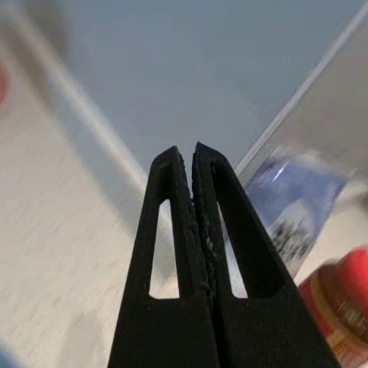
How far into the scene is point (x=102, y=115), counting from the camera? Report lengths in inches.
19 inches
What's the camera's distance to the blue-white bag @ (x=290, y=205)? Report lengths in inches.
16 inches
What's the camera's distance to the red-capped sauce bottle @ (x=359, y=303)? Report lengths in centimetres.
38 centimetres
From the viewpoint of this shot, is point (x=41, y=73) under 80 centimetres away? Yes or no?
Yes
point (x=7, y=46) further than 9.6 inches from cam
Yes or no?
Yes
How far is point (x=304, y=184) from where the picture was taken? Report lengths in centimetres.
42 centimetres
